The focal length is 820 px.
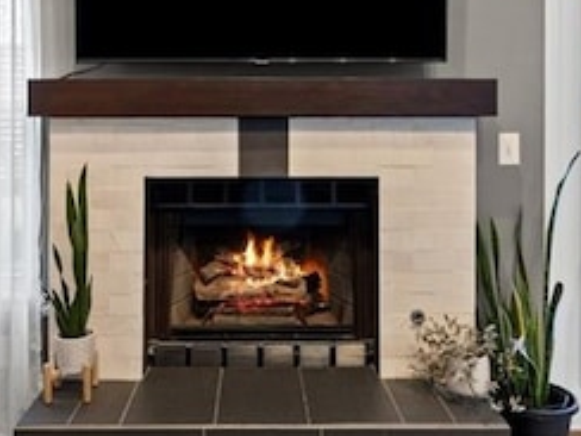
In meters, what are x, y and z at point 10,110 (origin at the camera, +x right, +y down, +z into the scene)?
(-1.00, -0.39, 2.87)

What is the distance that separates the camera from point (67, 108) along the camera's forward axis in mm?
2804

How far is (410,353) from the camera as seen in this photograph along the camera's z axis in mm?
3007

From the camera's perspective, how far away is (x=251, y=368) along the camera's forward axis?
3.02m

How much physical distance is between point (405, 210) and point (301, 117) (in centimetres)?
50

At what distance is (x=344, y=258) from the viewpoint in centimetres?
313

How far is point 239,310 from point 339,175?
65 centimetres

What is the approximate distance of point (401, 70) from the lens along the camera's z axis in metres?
3.05

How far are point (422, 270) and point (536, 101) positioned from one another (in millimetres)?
784

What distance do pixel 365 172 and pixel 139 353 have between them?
3.38 feet

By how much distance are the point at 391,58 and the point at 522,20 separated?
0.58 m

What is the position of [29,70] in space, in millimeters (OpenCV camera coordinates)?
(-940, -534, 2875)

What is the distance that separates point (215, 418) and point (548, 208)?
4.88 ft

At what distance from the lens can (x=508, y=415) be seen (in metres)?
2.90

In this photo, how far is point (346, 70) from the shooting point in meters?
3.02

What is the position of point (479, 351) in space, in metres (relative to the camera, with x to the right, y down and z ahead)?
(0.63, 0.44, 2.84)

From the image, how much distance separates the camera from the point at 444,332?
115 inches

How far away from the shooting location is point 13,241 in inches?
114
